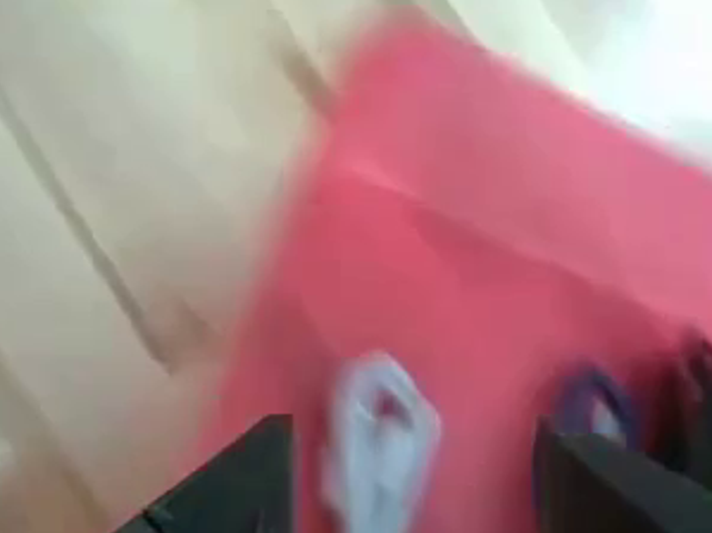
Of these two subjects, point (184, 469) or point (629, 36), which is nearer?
point (184, 469)

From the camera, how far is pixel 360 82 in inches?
9.87

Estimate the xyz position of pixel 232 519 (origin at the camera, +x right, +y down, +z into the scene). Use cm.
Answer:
(-1.2, 2.4, 7.1)

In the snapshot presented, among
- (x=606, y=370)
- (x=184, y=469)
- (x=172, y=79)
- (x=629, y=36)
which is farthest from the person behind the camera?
(x=629, y=36)

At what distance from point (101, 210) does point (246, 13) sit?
0.254 feet

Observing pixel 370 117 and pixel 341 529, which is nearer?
pixel 341 529

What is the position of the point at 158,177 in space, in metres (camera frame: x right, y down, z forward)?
(-0.057, -0.025, 0.225)

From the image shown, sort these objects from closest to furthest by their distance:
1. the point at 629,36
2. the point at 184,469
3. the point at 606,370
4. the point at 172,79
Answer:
the point at 184,469 < the point at 172,79 < the point at 606,370 < the point at 629,36

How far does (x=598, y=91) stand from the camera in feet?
0.913

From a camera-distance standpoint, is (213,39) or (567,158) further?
(567,158)

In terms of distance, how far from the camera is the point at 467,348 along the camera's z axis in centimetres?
24.1

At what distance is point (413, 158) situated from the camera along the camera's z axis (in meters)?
0.250

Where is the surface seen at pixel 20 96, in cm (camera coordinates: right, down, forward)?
(-9.3, -4.7, 21.9)

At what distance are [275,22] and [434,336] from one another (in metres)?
0.110

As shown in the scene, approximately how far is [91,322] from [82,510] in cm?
5.0

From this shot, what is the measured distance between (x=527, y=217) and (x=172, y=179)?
0.115 metres

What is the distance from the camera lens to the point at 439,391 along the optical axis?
0.772 feet

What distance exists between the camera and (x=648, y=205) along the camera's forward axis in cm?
27.3

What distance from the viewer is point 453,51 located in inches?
10.37

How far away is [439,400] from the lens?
235mm

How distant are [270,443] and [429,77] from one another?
188mm

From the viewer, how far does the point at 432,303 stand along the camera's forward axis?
241 millimetres

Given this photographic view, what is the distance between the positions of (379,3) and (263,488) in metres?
0.210
